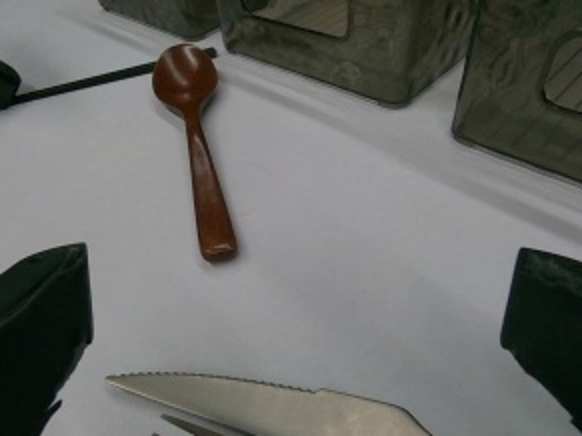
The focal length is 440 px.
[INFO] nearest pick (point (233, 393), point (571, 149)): point (233, 393)
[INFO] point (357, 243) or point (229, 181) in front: point (357, 243)
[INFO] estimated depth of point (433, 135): 0.219 meters
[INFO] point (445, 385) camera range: 0.136 meters
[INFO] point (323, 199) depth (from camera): 0.197 meters
